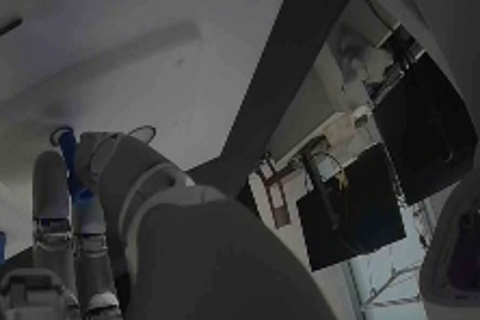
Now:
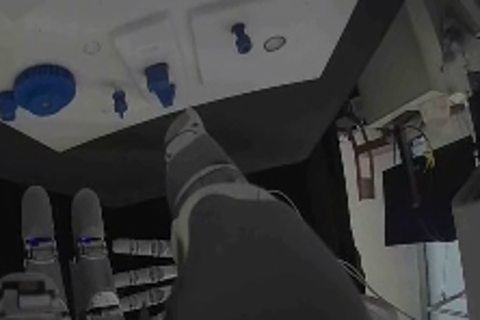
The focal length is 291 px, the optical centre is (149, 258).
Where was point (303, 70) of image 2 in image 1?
[197, 153]
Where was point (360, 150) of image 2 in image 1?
[269, 182]
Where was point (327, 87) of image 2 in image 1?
[233, 163]
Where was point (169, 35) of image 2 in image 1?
out of view
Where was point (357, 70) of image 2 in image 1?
[268, 131]
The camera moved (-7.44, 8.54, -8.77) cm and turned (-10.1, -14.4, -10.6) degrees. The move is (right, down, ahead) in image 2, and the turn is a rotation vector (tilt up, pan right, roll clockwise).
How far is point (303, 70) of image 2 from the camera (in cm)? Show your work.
Match in image 1: (197, 153)
Lens distortion: too large to triangulate
Depth: about 29.4 cm
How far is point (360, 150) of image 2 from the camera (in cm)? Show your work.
Match in image 1: (269, 182)
Lens distortion: too large to triangulate
Depth: about 207.2 cm
